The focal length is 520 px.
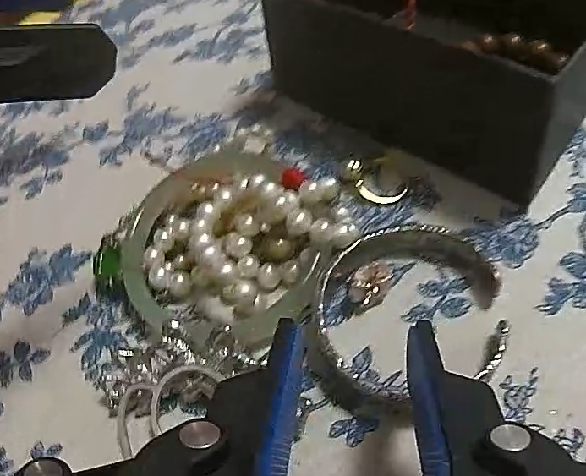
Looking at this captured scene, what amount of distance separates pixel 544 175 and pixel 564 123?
2.1cm

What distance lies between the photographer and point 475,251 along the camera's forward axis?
0.549 ft

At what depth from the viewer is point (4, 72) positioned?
0.10m

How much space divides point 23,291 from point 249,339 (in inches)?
3.98

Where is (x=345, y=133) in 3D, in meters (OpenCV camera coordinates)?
(0.022, -0.044, 0.218)

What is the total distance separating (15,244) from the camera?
203 mm

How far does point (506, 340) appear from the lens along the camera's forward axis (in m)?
0.15

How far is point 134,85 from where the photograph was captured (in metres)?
0.27

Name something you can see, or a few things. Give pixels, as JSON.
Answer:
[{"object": "pale ring", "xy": [142, 290]}, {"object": "silver bangle", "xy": [408, 315]}]

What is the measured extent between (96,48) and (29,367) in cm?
11.3

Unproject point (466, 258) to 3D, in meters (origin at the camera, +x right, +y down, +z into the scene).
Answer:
(0.058, 0.007, 0.168)

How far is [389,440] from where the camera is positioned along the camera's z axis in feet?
0.44

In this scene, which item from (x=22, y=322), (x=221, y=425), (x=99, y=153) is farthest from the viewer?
(x=99, y=153)

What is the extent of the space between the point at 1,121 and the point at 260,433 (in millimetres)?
273

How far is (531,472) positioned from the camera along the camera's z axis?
68 mm

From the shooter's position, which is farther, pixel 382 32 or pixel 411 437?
pixel 382 32

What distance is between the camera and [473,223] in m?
0.18

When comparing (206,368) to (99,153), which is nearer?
(206,368)
